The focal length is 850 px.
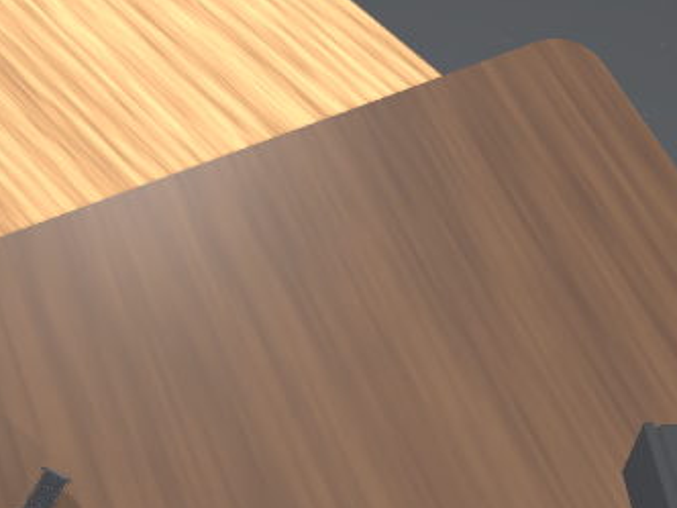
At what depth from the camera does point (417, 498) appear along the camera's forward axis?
0.21 metres

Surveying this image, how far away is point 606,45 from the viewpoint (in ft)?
4.79

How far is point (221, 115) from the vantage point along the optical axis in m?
0.25

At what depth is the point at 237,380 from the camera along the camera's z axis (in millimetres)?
222

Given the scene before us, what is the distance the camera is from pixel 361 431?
0.720ft
